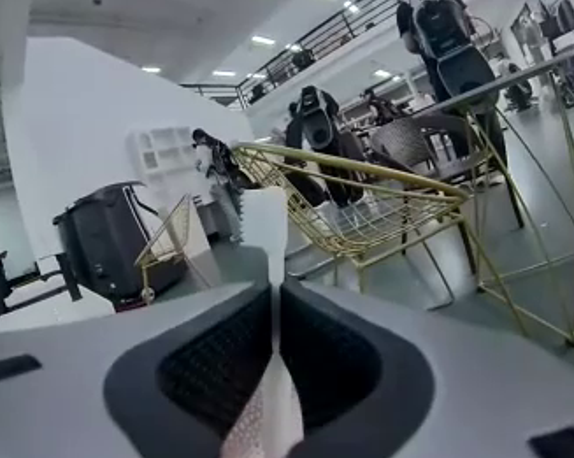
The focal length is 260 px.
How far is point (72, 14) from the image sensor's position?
348.5 cm

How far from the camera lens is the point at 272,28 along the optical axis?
19.922 feet

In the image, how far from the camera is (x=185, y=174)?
372.4 centimetres

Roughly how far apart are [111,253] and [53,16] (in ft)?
19.231

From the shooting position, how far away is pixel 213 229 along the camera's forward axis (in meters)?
3.743

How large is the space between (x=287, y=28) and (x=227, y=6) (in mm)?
1930

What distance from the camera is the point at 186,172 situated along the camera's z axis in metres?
3.764

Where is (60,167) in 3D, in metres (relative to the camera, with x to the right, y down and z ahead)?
(-2.467, -0.511, 2.311)

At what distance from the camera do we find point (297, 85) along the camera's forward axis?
19.237 feet

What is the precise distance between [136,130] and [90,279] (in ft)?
7.021

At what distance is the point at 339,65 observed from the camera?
5.101 m

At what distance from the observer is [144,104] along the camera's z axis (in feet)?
11.189

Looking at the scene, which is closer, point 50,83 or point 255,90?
point 50,83

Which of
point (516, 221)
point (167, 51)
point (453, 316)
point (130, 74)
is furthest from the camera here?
point (167, 51)

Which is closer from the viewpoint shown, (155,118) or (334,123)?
(334,123)

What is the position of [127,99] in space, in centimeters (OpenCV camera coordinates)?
(-236.4, -176.5, 316.4)

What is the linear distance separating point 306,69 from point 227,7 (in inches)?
108.92
